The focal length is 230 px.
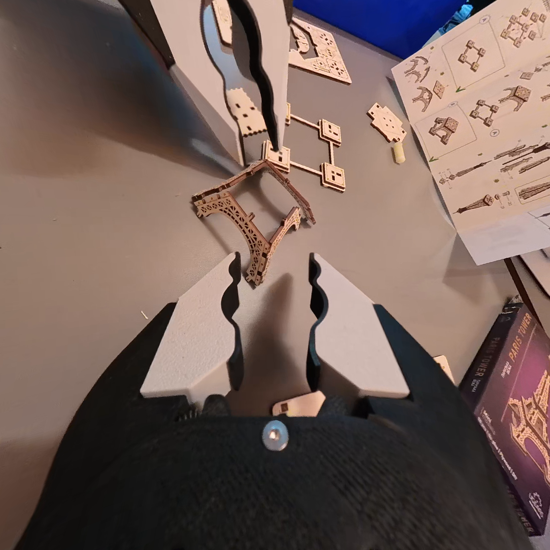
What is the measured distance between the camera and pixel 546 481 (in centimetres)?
17.9

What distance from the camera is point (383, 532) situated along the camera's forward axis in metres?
0.04

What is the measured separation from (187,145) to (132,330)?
0.14m

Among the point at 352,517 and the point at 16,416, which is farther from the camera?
the point at 16,416

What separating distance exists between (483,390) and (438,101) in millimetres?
352

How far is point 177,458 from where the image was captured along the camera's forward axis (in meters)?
0.05

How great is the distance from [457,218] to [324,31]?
0.985 feet

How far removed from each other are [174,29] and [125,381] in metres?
0.16

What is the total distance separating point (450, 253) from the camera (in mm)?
261

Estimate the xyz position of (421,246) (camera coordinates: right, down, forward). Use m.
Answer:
(0.155, -0.030, 0.244)

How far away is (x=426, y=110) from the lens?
1.036 ft

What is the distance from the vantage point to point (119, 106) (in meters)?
0.16

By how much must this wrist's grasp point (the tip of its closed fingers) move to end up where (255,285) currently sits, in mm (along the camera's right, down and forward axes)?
(-13, 22, 5)

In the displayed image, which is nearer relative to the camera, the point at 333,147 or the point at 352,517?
the point at 352,517

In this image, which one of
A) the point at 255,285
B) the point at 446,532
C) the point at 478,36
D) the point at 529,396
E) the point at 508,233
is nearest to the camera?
the point at 446,532

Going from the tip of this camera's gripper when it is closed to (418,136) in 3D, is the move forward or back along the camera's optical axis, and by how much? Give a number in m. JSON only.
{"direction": "forward", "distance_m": 0.159}

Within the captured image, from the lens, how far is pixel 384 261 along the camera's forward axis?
215 millimetres

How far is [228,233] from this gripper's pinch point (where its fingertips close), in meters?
0.04

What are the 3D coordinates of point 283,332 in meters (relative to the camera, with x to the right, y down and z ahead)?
(0.006, 0.038, 0.154)

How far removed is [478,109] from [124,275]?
417mm

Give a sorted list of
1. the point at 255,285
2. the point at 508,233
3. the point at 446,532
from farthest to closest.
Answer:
1. the point at 508,233
2. the point at 255,285
3. the point at 446,532

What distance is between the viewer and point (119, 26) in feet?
0.60

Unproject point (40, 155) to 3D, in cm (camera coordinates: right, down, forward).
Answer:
(-13.3, -6.8, 13.1)

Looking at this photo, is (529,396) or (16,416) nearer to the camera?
(16,416)

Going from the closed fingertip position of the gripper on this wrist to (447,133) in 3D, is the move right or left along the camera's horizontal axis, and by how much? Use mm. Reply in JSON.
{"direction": "right", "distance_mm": 219}

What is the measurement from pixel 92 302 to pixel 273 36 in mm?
178

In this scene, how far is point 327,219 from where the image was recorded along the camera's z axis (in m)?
0.20
